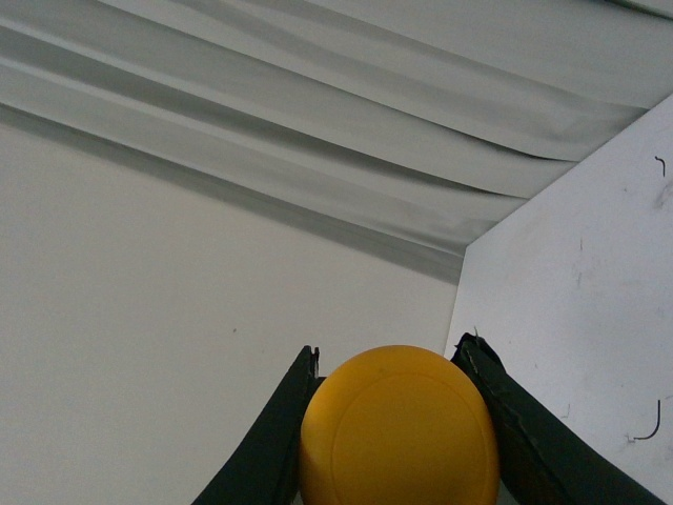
The z-distance from the camera to pixel (472, 138) is 57 cm.
The estimated distance from pixel (77, 167) to pixel (335, 407) is 94 cm.
Given pixel (376, 455) and pixel (587, 356), the farther one from the lens is pixel (587, 356).
From the lens, pixel (263, 135) is about 65 cm away.
Depth comparison of pixel (77, 167) and pixel (335, 407): the farther is pixel (77, 167).
